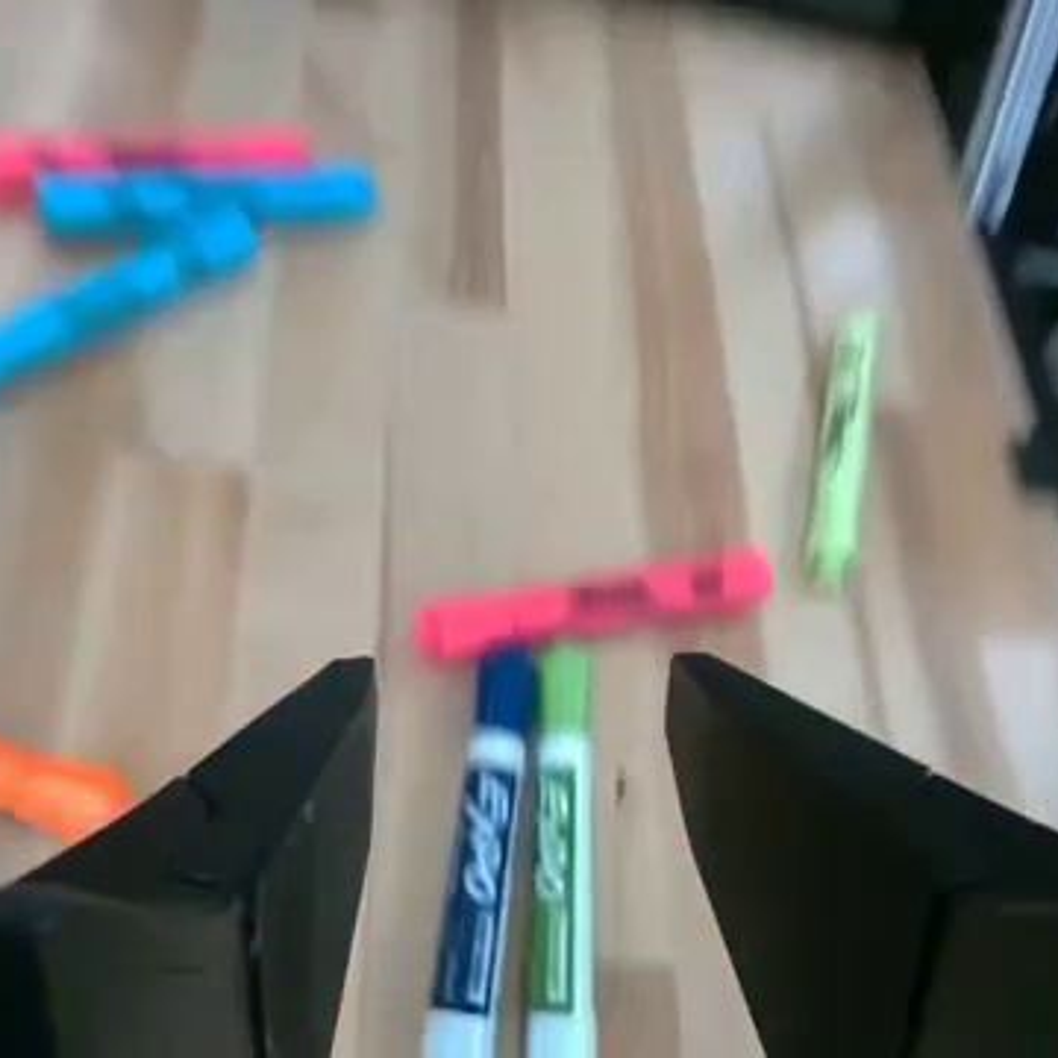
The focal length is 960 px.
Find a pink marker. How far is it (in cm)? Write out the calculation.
Pixel: (715, 586)
Opposite edges: (415, 636), (772, 575)
Apparent size = √((772 - 415)² + (636 - 575)²) = 362 px
Real size ≈ 12.1 cm
Distance = focal length × real size / apparent size = 960 × 12.1 / 362 = 32.1 cm
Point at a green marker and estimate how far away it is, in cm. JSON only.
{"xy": [833, 545], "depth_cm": 33.0}
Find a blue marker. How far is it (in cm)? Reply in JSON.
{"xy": [474, 880], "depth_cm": 25.4}
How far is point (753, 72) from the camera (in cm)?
46.5
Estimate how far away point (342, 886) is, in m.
0.086
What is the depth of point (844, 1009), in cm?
7.0
